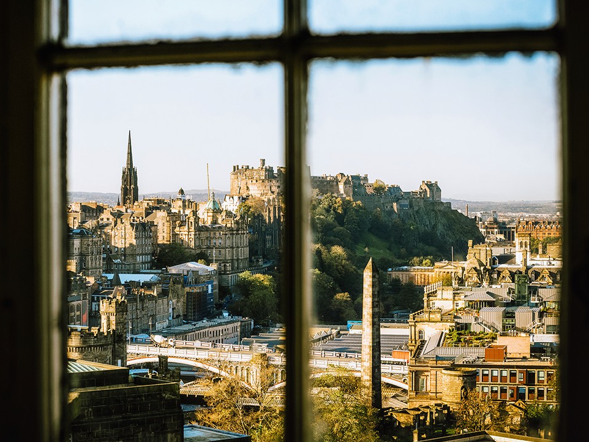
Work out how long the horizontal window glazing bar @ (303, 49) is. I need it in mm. approximately 540 millimeters
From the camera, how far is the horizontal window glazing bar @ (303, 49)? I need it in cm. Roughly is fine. approximately 111 centimeters
